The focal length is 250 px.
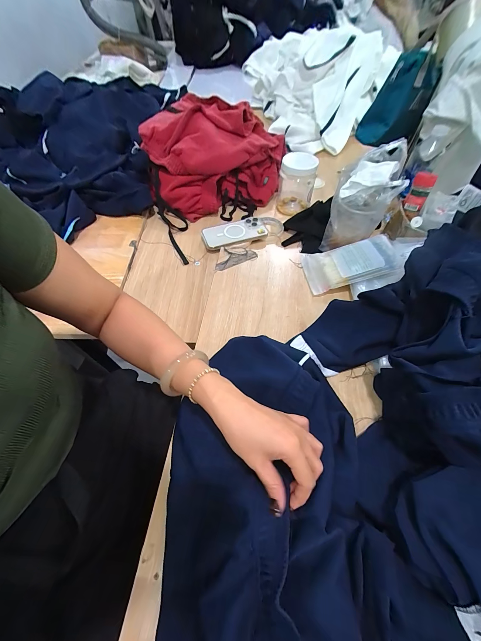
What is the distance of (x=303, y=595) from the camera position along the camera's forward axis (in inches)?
8.62

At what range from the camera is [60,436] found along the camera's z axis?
274 millimetres

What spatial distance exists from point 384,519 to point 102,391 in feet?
1.359

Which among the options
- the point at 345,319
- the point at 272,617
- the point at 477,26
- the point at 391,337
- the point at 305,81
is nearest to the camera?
the point at 272,617

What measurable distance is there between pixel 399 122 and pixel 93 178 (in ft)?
2.614

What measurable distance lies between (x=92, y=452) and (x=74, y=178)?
714mm

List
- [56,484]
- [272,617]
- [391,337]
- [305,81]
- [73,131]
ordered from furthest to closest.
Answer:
[305,81] > [73,131] > [391,337] > [56,484] > [272,617]

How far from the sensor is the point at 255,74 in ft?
4.474

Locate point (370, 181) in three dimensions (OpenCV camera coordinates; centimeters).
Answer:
(24.5, -25.4, 48.4)

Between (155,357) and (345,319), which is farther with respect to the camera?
(345,319)

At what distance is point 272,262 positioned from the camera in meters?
0.564

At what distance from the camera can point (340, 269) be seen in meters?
0.499

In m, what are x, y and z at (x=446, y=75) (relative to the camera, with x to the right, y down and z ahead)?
(0.437, -0.509, 0.563)

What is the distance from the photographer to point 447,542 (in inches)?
8.56

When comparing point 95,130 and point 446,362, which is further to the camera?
point 95,130

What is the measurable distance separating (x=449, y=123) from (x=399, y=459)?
68.3cm

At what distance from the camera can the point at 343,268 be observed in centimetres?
49.7

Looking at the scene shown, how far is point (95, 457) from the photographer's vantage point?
30.5cm

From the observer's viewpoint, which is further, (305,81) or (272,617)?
(305,81)

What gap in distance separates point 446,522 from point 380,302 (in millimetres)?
281

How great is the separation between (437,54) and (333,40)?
72.1 cm

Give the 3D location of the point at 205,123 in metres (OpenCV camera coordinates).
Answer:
(-0.087, -0.497, 0.682)

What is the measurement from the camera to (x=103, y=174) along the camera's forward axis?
0.704 metres
